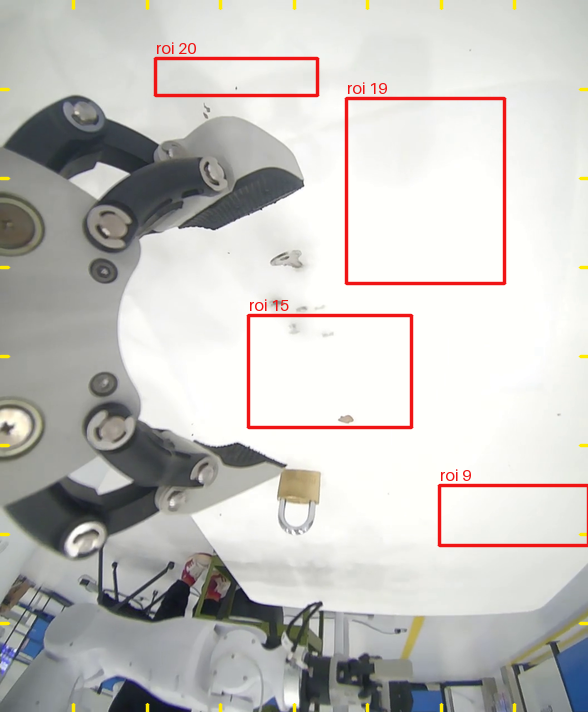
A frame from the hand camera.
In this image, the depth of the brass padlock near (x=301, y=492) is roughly 278 millimetres.
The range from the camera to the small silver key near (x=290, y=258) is 183 millimetres.
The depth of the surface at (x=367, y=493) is 308 millimetres.
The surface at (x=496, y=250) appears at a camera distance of 163 millimetres.
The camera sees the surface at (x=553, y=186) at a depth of 141 millimetres.
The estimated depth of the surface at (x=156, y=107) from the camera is 148 millimetres.
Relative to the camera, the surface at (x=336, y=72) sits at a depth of 131 millimetres.
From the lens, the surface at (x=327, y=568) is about 422 millimetres away.
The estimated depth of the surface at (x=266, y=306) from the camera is 205 millimetres.
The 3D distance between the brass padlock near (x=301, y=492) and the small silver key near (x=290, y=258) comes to 238 millimetres.
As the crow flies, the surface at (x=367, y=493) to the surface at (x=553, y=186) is 326 millimetres.
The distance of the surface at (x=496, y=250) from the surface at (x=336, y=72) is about 140 millimetres.
